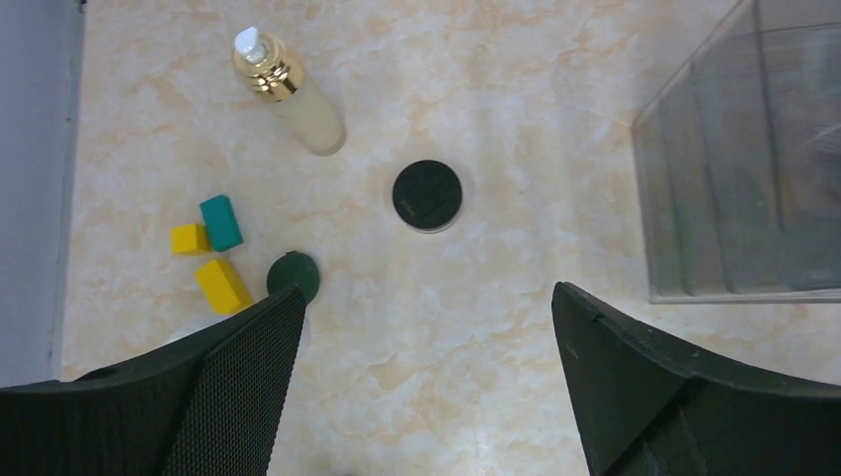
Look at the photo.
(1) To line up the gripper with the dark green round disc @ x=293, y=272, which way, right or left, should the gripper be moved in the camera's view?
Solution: left
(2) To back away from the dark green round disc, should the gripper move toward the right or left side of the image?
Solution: right
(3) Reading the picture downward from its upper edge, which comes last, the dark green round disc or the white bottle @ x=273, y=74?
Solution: the dark green round disc
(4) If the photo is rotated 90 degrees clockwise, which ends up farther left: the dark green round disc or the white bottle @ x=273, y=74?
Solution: the dark green round disc
